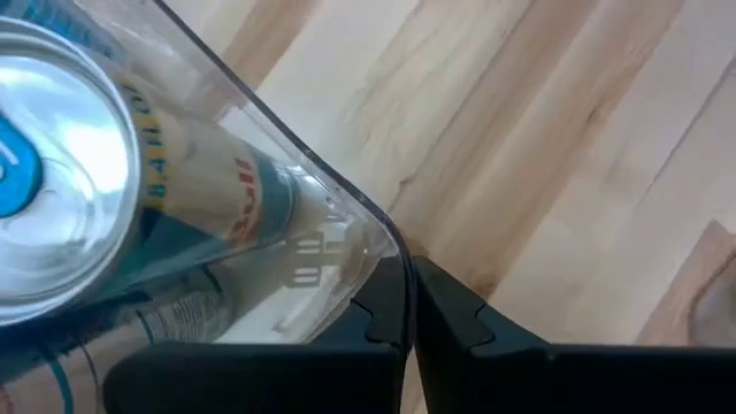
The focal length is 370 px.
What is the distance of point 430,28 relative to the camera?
213 millimetres

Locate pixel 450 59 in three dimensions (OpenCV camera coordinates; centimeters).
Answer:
(4.5, -8.7, 21.4)

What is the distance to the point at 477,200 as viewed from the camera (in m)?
0.215

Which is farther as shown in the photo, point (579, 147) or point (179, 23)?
point (579, 147)

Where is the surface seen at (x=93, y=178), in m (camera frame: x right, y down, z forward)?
(-0.059, -0.007, 0.079)

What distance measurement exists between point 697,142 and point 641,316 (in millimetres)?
114

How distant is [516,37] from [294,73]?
0.431 feet

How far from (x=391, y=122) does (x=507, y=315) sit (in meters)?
0.130

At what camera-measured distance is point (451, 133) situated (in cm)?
21.3

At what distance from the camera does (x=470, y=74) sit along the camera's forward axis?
215 mm

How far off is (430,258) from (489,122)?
0.086 m

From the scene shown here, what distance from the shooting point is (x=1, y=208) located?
0.078m

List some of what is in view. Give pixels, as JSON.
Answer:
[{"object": "clear bin", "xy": [344, 207]}]

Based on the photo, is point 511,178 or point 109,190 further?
point 511,178

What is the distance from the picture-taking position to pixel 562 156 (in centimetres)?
22.0

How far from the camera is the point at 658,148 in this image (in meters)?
0.227

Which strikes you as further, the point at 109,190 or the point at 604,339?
the point at 604,339

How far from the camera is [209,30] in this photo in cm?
20.1
